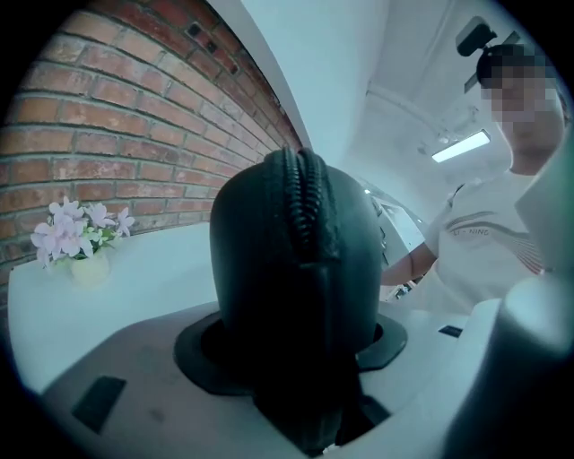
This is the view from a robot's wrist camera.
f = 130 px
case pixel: column 287, row 261
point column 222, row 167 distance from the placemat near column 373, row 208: Placemat not visible.
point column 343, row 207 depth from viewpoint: 7.4 centimetres.
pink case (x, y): Can't see any pink case.
